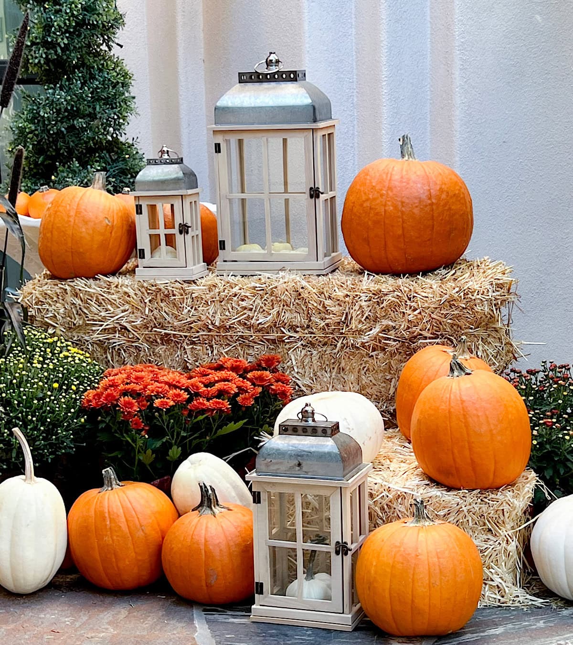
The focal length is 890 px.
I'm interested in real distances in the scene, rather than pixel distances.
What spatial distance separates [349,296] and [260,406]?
0.44m

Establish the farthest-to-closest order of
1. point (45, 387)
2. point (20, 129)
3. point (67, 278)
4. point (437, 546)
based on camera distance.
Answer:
point (20, 129), point (67, 278), point (45, 387), point (437, 546)

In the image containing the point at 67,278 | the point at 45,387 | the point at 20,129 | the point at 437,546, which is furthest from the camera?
the point at 20,129

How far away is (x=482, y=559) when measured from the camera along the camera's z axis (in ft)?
7.29

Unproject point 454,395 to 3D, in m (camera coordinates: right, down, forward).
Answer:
(0.42, 0.18, 2.22)

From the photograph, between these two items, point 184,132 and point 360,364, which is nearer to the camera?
point 360,364

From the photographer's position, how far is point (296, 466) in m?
2.09

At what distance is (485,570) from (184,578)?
76 centimetres

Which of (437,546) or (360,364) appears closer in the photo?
(437,546)

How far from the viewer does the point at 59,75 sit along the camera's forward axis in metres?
4.12

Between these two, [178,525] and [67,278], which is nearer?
[178,525]

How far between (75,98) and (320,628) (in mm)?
2803

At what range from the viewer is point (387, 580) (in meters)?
2.00

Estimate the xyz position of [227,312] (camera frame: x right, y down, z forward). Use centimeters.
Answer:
(-19, -3, 288)

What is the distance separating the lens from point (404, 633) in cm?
204

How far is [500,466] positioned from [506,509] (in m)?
0.11

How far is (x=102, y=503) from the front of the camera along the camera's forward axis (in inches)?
91.0

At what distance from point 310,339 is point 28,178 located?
2.03 m

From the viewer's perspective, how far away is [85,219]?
2.96m

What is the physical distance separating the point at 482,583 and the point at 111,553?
3.06ft

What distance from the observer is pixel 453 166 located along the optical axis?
159 inches

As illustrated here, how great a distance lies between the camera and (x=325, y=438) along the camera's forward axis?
208cm

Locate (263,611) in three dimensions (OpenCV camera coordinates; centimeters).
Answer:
(-6, 70, 216)
